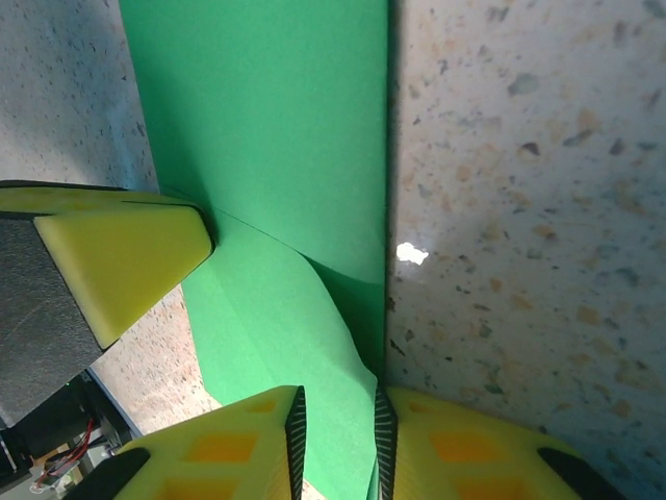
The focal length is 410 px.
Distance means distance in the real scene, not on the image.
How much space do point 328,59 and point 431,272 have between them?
0.042 m

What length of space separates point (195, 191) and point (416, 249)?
0.076 metres

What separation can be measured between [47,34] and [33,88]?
0.166 ft

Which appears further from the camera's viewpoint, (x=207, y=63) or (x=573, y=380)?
(x=207, y=63)

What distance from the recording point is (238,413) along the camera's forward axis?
0.245ft

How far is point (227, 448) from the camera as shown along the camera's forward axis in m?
0.066

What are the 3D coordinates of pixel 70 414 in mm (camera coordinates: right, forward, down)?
(-260, 396, 157)

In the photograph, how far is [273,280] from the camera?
109 millimetres

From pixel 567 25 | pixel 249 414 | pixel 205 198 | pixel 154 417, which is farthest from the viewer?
pixel 154 417

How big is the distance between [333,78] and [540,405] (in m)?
0.066

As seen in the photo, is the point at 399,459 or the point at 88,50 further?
the point at 88,50

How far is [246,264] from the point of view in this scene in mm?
116

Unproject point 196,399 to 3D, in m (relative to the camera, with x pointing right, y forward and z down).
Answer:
(-0.067, 0.196, 0.070)

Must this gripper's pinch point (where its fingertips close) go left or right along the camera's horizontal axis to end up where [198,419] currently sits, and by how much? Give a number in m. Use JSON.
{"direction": "left", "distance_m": 0.026}

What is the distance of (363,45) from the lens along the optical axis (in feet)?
0.217

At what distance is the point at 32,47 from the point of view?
0.180 meters

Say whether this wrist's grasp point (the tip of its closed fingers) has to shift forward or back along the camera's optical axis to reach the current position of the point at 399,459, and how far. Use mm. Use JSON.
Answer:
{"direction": "back", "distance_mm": 29}

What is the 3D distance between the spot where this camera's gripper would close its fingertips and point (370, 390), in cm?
0.8

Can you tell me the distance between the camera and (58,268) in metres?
0.093

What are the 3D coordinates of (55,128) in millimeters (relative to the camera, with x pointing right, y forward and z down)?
(-138, 199, -62)

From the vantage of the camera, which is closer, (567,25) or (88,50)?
(567,25)

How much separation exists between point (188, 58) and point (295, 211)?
0.048 m

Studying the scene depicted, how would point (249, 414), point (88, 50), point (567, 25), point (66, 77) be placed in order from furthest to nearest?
1. point (66, 77)
2. point (88, 50)
3. point (249, 414)
4. point (567, 25)

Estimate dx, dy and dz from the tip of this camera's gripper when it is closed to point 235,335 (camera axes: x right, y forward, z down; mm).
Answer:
(-35, 45, -7)

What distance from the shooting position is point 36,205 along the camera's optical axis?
0.333 feet

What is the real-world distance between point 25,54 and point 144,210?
0.504 ft

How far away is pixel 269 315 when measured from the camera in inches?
4.61
